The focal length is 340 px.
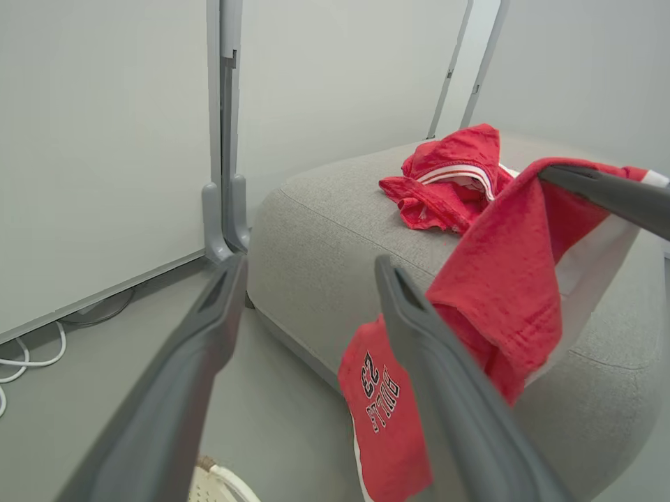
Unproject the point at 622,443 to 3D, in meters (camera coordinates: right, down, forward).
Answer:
(0.263, 0.177, 0.312)

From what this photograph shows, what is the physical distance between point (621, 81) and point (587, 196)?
1.251 m

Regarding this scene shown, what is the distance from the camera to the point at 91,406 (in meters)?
0.527

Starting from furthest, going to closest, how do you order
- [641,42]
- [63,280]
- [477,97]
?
[477,97], [641,42], [63,280]

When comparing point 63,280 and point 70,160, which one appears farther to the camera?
point 63,280

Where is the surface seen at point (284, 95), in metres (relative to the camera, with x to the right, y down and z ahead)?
(-0.118, -0.363, 0.776)

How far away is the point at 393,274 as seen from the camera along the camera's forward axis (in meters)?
0.090

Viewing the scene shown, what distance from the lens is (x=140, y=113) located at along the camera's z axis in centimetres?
54.1

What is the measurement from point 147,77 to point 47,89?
0.145m

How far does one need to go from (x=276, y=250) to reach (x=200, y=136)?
1.022 feet

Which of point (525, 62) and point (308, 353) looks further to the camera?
point (525, 62)

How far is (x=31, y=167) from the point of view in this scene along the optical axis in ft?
1.489

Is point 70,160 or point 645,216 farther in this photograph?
point 70,160

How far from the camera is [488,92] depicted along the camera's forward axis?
1.325 meters

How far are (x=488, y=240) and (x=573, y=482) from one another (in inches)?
12.22

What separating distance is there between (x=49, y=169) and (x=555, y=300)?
2.067ft

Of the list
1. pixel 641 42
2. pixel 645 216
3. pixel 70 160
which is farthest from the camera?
pixel 641 42

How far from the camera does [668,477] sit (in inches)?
22.13

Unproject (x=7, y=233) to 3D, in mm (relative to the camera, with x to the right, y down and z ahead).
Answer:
(-481, -26, 464)

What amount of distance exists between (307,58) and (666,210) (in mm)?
787

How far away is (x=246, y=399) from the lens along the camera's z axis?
0.585 m

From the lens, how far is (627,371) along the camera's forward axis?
1.028 ft

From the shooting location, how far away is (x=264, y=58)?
27.11 inches
